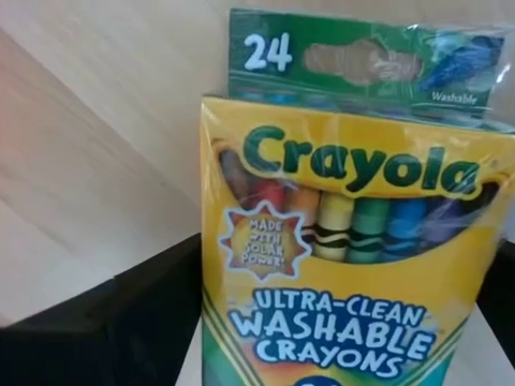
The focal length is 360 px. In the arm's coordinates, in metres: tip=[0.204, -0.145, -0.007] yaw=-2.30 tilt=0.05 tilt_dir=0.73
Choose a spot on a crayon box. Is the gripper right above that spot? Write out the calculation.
Crayon box: pixel (229, 321)
Going straight down, the gripper lands at: (336, 254)
Offset right in the image: about -0.028 m
Offset up in the image: about -0.005 m
Image right, in the arm's axes = (cos(yaw), sin(yaw)) = (cos(-2.30), sin(-2.30)) = (-0.666, -0.746)
Image up, in the arm's axes = (-sin(yaw), cos(yaw)) = (0.746, -0.666)
Move = offset right * image right + offset up * image up = -0.028 * (-0.666, -0.746) + (-0.005) * (0.746, -0.666) = (0.015, 0.024) m
Target = tip + move = (0.204, -0.145) + (0.015, 0.024) = (0.219, -0.121) m
Length of the move = sqrt(0.015^2 + 0.024^2) = 0.028 m
Lined up (within 0.02 m)? 0.028 >= 0.02, so no
